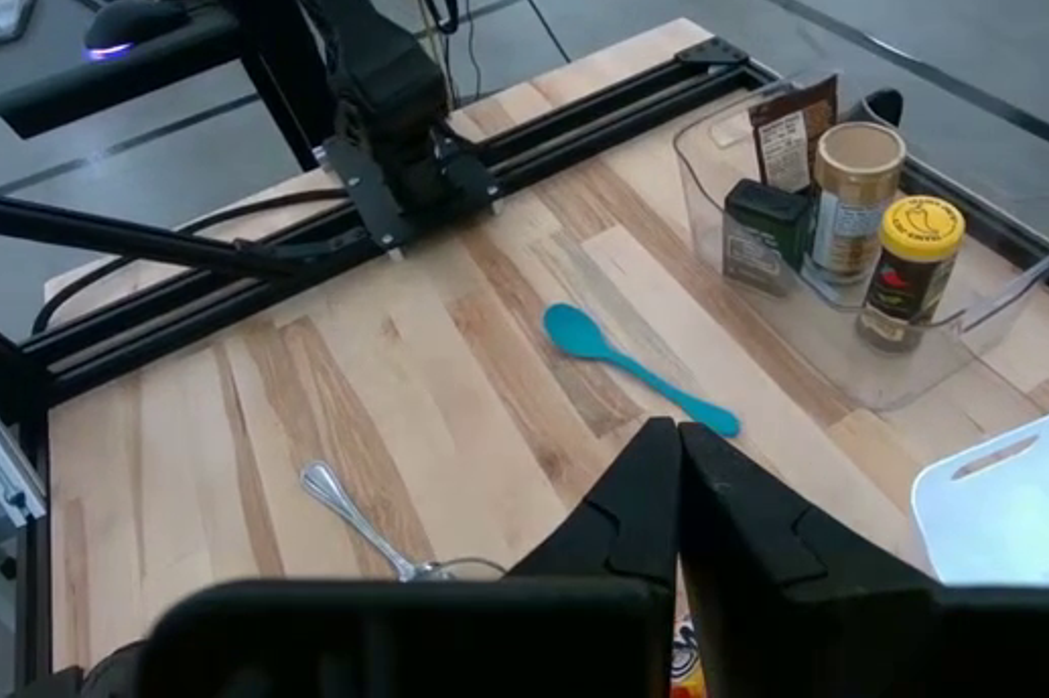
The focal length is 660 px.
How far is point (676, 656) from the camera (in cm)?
33.2
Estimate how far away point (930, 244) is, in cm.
40.4
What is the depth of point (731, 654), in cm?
7.2
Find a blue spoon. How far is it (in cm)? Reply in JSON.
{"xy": [573, 331], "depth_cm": 52.3}
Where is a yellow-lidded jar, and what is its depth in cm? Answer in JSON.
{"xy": [922, 232], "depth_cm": 40.8}
